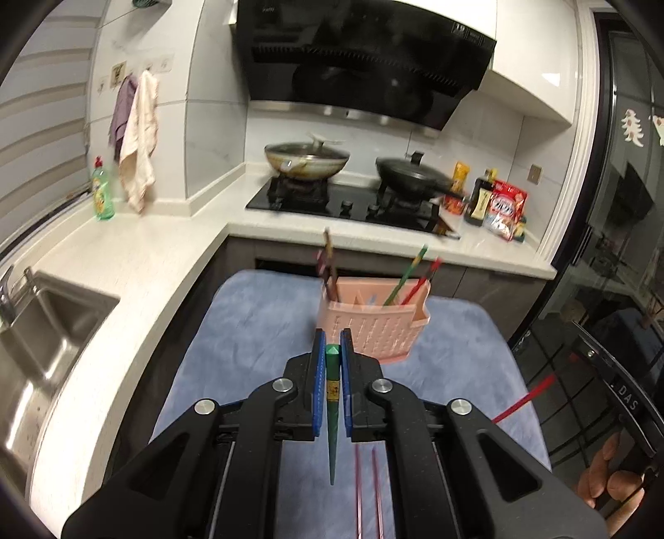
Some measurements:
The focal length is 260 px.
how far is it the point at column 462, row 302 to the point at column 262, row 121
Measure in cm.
113.4
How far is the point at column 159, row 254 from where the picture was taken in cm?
51.1
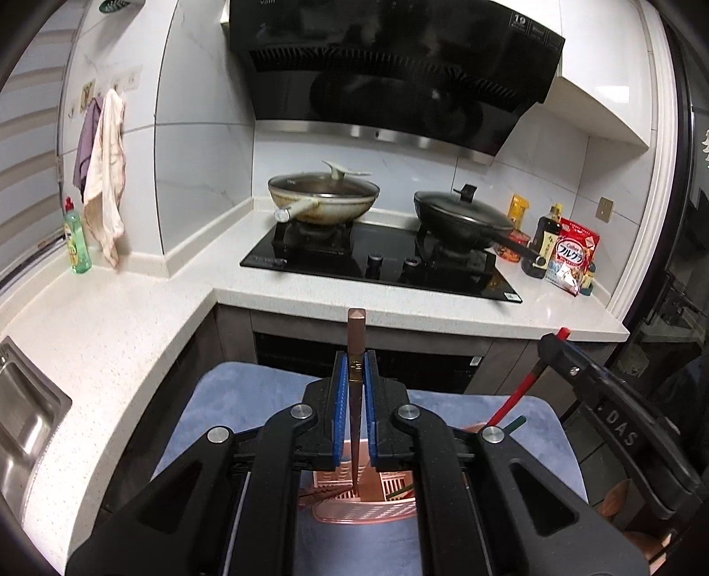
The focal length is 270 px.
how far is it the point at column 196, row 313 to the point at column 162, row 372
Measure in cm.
15.1
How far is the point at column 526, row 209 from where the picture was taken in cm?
96.7
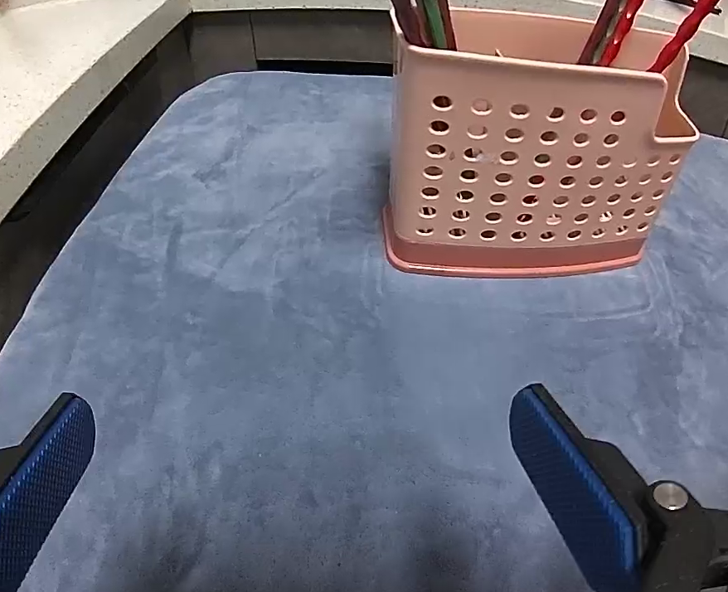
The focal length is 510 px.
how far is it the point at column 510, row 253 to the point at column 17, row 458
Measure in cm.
28.2
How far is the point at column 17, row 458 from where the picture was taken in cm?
7.6
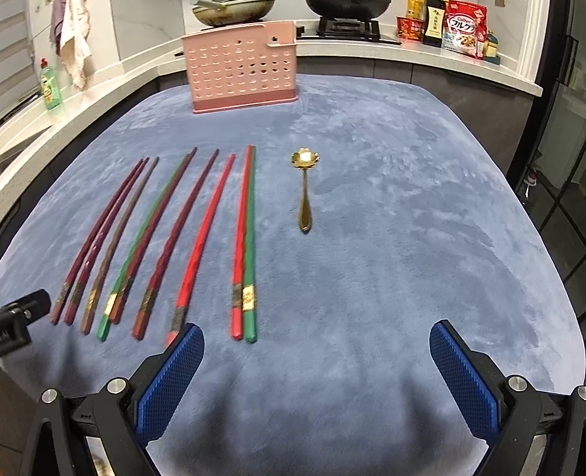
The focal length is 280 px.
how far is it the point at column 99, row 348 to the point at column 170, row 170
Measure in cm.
22.0
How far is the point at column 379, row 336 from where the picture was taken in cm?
16.5
